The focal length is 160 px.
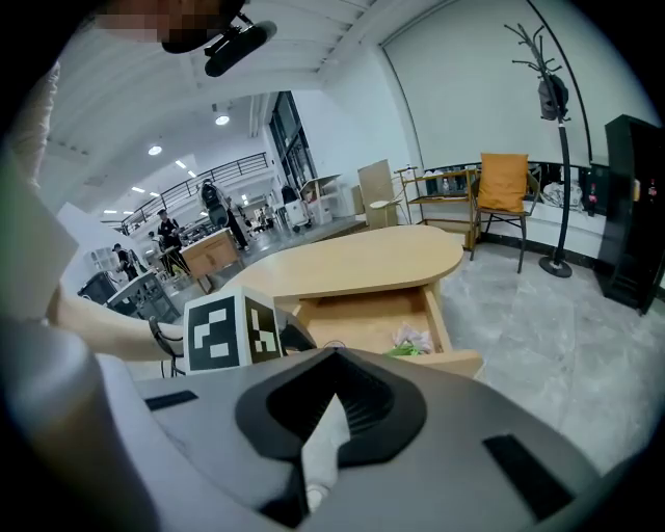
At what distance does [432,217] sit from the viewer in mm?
1649

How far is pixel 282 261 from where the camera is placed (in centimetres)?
74.9

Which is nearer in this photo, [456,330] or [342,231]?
[456,330]

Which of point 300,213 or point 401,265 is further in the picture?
point 300,213

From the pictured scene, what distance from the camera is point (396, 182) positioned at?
5.881ft

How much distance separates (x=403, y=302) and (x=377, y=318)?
0.282 feet

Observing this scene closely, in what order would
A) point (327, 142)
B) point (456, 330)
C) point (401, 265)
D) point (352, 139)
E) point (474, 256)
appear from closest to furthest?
point (401, 265)
point (456, 330)
point (474, 256)
point (352, 139)
point (327, 142)

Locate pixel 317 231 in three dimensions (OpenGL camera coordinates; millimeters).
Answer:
(-282, 596, -2438)

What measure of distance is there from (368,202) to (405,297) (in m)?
2.265

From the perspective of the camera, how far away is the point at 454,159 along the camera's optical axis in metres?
1.226

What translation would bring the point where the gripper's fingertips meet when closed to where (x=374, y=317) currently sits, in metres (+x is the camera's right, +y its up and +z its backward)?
(0.114, -0.079, -0.305)

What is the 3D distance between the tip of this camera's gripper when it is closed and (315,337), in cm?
34.5

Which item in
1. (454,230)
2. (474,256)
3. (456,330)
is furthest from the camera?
(454,230)

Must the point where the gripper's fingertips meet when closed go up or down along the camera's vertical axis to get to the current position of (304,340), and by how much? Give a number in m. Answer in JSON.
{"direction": "down", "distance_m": 0.062}

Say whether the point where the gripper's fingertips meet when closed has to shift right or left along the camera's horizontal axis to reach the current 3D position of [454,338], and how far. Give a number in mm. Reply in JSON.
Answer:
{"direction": "right", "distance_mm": 556}

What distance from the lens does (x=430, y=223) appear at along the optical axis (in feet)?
5.421

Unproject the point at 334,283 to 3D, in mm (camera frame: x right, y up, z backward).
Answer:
(-3, -38, -417)

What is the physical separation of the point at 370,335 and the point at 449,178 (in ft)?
6.765

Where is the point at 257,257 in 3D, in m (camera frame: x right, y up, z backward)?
(-1.119, 0.168, -2.115)

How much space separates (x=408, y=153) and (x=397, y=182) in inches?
15.27

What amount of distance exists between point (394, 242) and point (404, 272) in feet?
0.747

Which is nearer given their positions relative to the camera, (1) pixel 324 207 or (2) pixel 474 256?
(2) pixel 474 256

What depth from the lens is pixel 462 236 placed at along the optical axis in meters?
1.148

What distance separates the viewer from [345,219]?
2.725 meters

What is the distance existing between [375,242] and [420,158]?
5.792ft

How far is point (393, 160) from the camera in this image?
168.0 cm

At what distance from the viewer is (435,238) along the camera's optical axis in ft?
1.605
